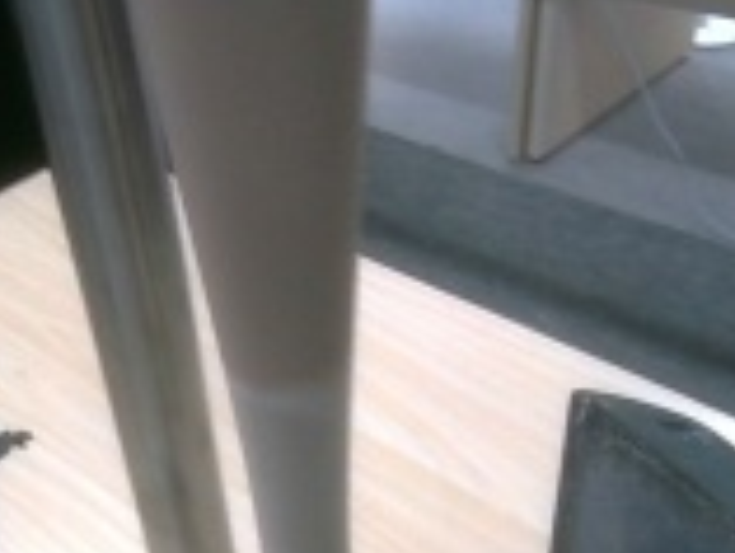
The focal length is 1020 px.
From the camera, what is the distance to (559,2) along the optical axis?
1.85 m

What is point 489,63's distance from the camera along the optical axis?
2349 mm

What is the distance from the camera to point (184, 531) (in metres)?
0.20

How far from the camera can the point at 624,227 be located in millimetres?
1852

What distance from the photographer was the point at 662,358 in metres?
1.59

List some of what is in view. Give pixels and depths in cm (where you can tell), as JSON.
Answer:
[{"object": "spatula", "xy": [287, 438]}, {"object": "pole", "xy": [124, 297], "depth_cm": 16.6}]

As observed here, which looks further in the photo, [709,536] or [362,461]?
[362,461]

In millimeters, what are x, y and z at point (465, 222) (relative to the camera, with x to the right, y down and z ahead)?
(164, -92, 1886)

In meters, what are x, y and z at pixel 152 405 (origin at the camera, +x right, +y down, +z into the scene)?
(-0.038, 0.023, 0.178)

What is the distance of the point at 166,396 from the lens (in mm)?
178

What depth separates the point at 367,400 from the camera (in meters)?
0.53

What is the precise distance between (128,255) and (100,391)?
391 mm

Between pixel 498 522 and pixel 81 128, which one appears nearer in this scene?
pixel 81 128

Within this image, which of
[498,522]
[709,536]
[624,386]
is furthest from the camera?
[624,386]

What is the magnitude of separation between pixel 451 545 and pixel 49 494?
0.19m

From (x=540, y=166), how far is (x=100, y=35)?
1.92 meters

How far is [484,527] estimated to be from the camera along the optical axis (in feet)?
1.51

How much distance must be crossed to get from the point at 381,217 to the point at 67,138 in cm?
176.4
